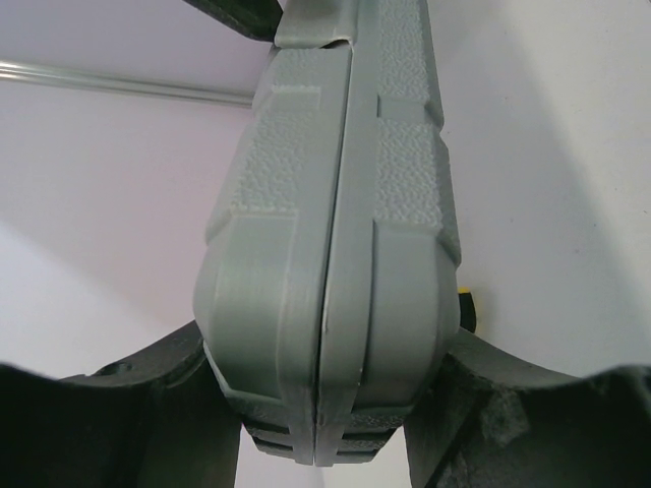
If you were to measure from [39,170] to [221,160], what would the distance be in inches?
13.65

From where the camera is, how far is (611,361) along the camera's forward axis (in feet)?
0.853

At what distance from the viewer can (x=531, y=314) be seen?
31.5 cm

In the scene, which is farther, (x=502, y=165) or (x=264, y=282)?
(x=502, y=165)

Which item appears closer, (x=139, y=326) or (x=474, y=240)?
(x=474, y=240)

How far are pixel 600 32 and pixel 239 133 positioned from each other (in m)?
0.799

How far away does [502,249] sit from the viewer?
34.0 cm

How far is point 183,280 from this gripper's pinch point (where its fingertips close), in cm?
67.9

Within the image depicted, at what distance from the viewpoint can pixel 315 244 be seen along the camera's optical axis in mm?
65

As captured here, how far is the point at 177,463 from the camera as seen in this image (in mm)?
72

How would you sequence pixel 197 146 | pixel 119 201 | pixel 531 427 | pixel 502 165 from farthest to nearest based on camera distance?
pixel 197 146 > pixel 119 201 > pixel 502 165 > pixel 531 427

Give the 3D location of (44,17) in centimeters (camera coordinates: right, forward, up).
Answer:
(-51.3, 70.9, 41.0)

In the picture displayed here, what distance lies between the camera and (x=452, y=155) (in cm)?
39.4

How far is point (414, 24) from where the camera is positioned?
9.6 cm

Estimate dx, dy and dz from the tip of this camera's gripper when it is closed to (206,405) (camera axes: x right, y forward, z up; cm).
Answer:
(-2.4, -6.3, -1.7)

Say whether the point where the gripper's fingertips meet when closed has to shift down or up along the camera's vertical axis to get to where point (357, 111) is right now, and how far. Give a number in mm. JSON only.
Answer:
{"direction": "up", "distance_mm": 45}

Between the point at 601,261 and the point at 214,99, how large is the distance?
89.0 centimetres

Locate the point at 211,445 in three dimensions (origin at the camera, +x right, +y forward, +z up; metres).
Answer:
(-0.027, 0.090, -0.046)

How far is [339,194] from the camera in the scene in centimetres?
7.0

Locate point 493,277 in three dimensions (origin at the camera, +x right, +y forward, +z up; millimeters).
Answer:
(147, 350, -29)

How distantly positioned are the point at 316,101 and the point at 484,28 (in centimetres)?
34.9

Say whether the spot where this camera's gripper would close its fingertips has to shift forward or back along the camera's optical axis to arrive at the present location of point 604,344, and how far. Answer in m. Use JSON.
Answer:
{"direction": "forward", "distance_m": 0.115}

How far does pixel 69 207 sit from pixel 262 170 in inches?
32.23

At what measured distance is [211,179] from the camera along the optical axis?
87.2 cm

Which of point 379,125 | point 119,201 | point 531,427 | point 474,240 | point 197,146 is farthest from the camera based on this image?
point 197,146

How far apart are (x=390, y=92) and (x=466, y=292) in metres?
0.308
